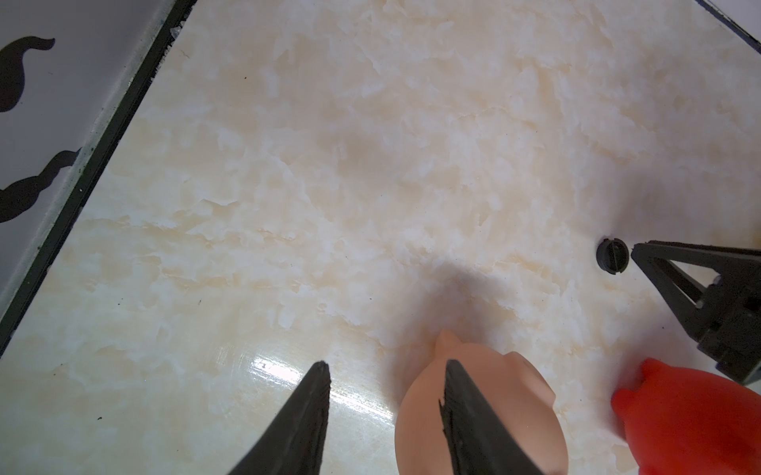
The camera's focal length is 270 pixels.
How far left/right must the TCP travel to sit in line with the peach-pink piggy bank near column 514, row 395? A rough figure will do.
From here, 8 centimeters right.

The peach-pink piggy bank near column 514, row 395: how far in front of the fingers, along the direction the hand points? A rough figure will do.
The peach-pink piggy bank near column 514, row 395 is 4 centimeters ahead.

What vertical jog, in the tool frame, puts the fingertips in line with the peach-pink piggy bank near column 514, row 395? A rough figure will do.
Move the gripper 7 centimeters down.

